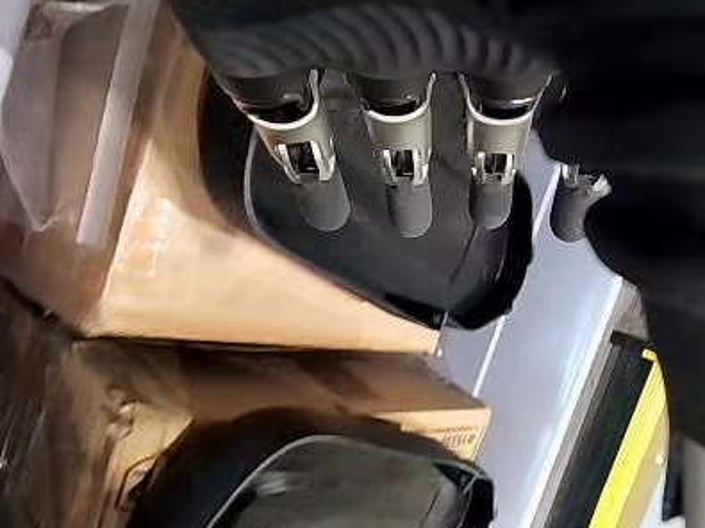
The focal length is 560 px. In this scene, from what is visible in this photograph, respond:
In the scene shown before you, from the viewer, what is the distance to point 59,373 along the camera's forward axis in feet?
0.910

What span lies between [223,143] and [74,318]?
0.342 ft

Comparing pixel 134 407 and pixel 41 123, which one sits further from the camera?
pixel 41 123

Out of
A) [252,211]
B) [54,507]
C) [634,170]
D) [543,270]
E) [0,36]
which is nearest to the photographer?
[634,170]

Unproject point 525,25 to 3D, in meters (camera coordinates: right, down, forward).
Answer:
(0.019, -0.026, 0.063)

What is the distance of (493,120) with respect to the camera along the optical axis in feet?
0.479

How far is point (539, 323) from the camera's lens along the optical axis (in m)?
0.480

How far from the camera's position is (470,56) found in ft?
0.286

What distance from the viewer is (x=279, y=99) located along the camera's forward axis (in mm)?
131

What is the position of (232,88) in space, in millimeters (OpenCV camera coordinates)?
(-23, -35, 124)

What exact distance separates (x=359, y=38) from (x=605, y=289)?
0.439 meters

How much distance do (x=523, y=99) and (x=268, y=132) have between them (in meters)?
0.062

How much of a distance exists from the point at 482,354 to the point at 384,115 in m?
0.379

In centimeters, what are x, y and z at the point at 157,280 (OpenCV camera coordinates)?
(-8.6, 0.9, 26.9)

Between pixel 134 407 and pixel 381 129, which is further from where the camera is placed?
pixel 134 407

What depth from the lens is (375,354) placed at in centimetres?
45.4

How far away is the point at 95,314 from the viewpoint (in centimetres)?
26.0

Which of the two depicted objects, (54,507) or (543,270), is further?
(543,270)

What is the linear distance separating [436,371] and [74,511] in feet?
0.965

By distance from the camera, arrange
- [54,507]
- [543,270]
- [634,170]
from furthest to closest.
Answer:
[543,270] → [54,507] → [634,170]

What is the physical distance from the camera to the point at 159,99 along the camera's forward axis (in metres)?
0.255

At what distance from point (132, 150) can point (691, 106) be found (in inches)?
9.56

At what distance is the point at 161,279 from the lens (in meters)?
0.270
